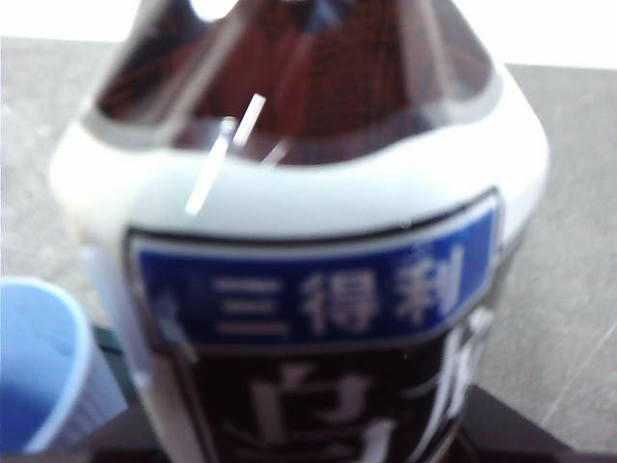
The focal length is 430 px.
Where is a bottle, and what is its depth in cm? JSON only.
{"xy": [299, 183], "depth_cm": 13.2}
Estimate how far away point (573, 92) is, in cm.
44.8
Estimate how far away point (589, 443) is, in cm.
20.2
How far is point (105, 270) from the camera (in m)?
0.306
